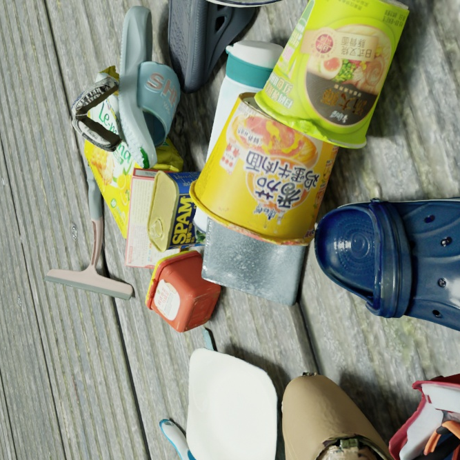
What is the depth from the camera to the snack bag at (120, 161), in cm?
95.3
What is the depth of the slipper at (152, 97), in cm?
82.7
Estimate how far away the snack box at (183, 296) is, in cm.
85.6
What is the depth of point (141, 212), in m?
0.863
